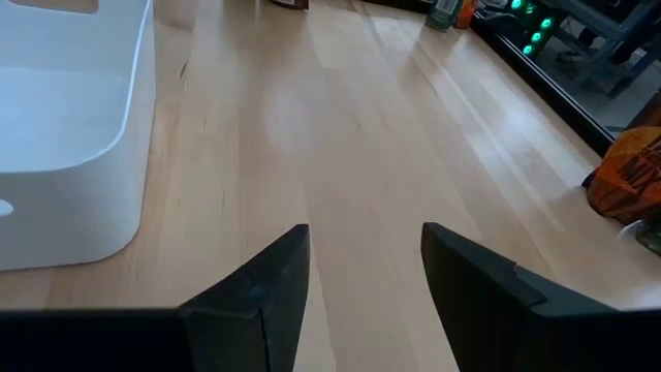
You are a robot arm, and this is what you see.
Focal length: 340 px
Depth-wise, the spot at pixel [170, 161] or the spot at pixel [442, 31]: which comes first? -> the spot at pixel [170, 161]
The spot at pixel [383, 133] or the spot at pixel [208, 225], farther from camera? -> the spot at pixel [383, 133]
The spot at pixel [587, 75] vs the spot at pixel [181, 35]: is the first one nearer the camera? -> no
